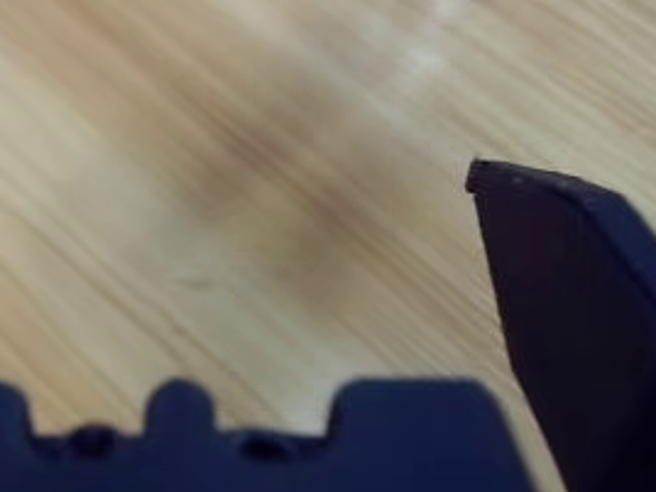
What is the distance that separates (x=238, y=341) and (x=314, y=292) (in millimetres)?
36

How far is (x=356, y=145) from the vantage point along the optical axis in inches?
11.91

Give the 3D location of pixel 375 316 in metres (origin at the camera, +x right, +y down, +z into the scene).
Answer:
(0.018, 0.027, 0.293)

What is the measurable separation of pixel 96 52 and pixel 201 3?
0.051 metres

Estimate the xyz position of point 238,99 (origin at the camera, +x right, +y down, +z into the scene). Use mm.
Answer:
(-37, -62, 302)

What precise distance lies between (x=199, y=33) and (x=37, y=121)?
0.080 m

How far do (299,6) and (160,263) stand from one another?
0.410ft

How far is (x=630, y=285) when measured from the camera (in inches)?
3.49

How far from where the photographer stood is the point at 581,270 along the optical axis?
3.88 inches

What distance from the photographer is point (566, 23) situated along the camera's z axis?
31.7cm

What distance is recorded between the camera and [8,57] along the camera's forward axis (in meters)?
0.297

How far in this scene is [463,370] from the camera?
11.49 inches

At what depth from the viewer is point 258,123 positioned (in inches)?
11.86

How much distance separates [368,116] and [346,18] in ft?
0.145

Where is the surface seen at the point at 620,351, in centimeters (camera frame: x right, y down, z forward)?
(3.2, 1.2, 9.0)

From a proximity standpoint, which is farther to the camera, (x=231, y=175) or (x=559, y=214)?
(x=231, y=175)

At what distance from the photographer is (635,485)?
92mm

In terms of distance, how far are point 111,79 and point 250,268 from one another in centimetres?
10.2

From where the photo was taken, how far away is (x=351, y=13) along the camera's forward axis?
1.022 ft
